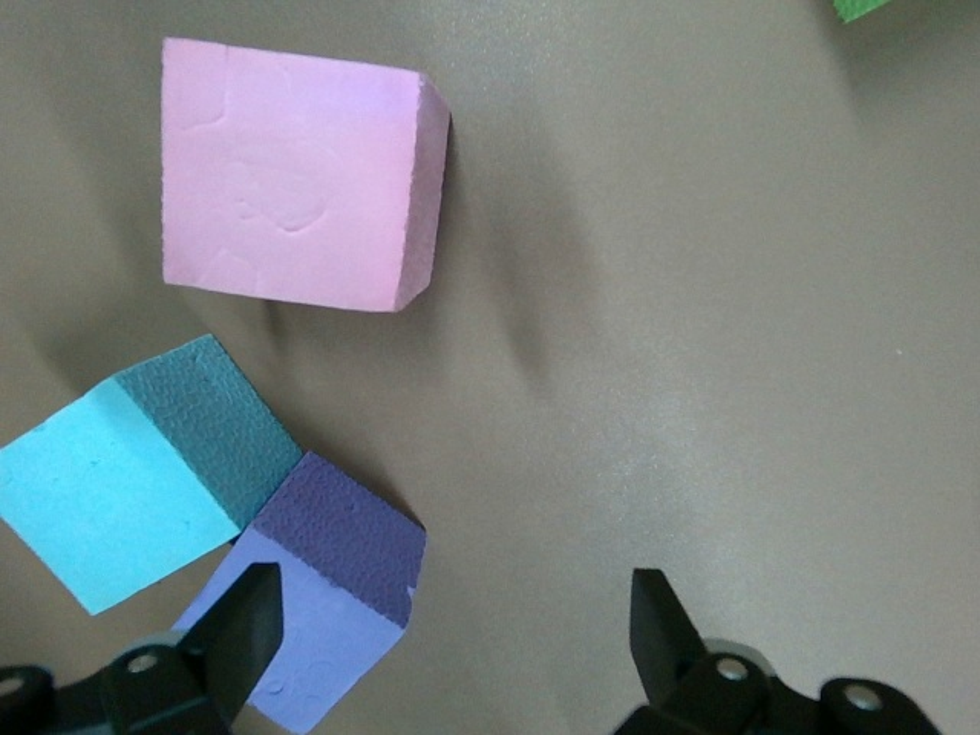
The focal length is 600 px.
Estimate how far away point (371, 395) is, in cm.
22.8
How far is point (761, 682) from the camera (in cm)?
10.2
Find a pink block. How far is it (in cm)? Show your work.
Position in the image: (299, 192)
Opposite edges: (279, 299), (310, 57)
Span in pixels = √((310 - 279)² + (299 - 57)²) = 244 px
Actual span ≈ 6.0 cm
Distance from the camera = focal length · actual span / span in pixels = 600 · 6.0 / 244 = 14.8 cm
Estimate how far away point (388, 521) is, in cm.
23.1
